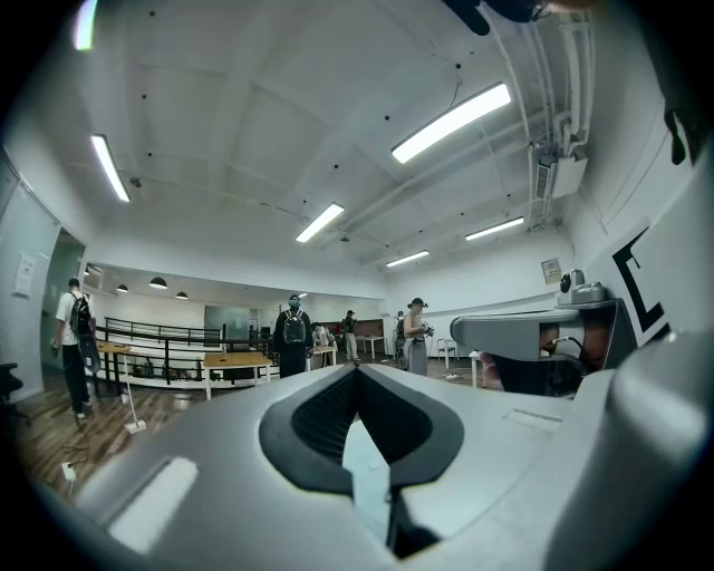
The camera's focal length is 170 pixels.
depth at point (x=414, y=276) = 18 ft
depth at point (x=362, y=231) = 13 ft
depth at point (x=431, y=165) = 7 ft
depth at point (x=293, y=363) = 8 ft
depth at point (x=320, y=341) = 14 ft
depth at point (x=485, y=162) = 6 ft
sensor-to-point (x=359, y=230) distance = 13 ft
